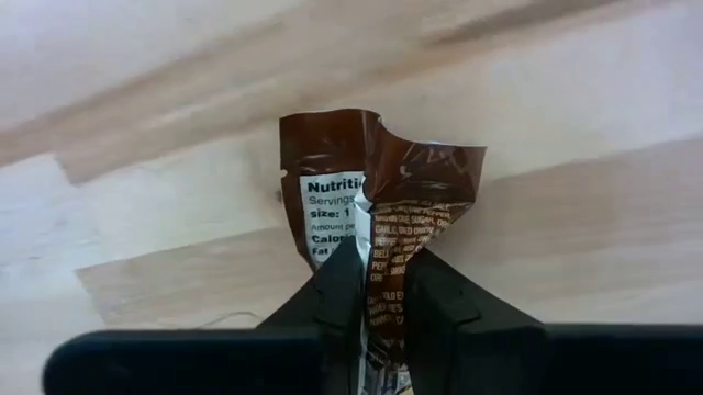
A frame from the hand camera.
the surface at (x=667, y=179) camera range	3.6 inches
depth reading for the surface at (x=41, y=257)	5.5 inches
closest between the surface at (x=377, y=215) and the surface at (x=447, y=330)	the surface at (x=447, y=330)
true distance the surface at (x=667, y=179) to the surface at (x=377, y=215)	3.0 inches
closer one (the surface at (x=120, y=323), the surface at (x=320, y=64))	the surface at (x=320, y=64)
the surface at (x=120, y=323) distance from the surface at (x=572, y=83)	7.1 inches
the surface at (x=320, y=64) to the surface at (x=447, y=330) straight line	2.8 inches
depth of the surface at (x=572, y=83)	3.5 inches
